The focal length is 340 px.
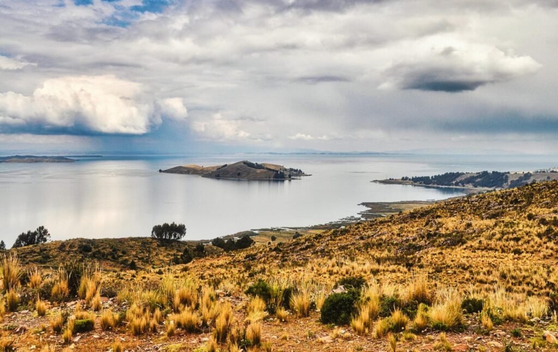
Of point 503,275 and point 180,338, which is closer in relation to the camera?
point 180,338

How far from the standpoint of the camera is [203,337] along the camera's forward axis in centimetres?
838

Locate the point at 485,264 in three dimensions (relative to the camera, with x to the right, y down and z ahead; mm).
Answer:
(11995, 5136, 19938)

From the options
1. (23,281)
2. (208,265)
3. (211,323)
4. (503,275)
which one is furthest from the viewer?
(208,265)

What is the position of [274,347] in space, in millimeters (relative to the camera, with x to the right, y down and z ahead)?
(-105, 3881, 7785)

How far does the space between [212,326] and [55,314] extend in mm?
4500

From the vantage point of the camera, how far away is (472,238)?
2583cm

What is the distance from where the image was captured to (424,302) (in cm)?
1037

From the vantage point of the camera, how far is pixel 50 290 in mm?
11352

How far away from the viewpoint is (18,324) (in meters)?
8.91

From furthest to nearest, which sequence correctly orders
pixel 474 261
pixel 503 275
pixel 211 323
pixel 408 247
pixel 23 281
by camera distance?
pixel 408 247
pixel 474 261
pixel 503 275
pixel 23 281
pixel 211 323

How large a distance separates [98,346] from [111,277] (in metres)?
17.5

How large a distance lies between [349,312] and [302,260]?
65.0 ft

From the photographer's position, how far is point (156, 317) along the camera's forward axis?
929 cm

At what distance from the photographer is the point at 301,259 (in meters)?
31.0

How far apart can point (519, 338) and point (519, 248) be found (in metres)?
17.6

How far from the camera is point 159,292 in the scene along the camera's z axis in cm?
1109

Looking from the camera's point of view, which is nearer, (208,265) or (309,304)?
(309,304)

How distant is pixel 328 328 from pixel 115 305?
6.58 meters

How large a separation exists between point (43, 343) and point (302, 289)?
23.0 ft

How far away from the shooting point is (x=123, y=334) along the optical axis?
8594mm

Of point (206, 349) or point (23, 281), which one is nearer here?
point (206, 349)

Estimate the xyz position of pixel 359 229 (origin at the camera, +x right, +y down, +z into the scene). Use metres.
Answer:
(9.69, 6.43, 41.16)
